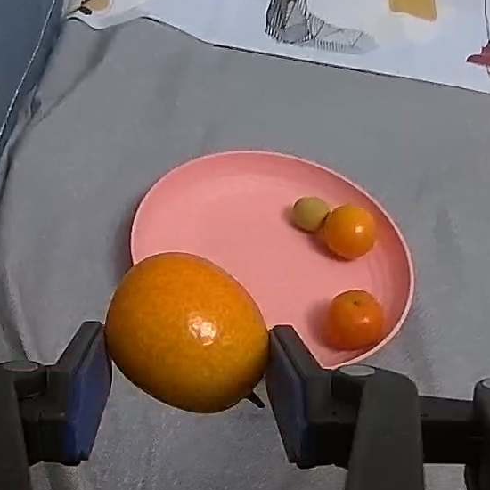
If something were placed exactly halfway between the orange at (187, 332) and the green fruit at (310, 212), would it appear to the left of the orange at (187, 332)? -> No
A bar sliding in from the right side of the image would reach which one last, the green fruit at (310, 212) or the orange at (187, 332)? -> The orange
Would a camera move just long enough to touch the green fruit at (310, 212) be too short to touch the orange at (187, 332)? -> No
